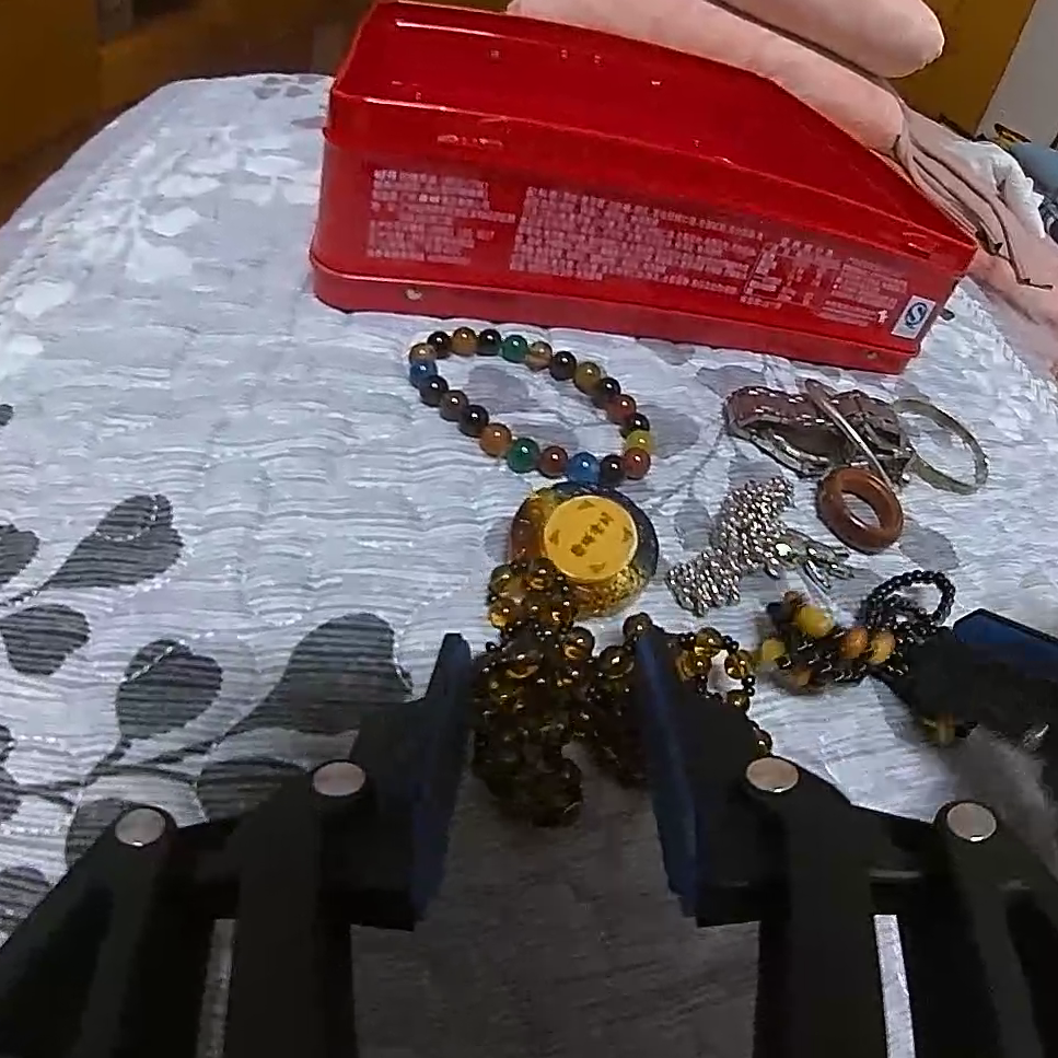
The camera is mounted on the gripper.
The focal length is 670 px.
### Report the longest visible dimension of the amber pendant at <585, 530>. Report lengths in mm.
33

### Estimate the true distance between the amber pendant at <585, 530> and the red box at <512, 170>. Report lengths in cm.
10.4

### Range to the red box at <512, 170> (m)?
0.174

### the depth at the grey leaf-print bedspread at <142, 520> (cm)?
13.2

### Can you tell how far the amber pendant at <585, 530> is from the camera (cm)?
14.2

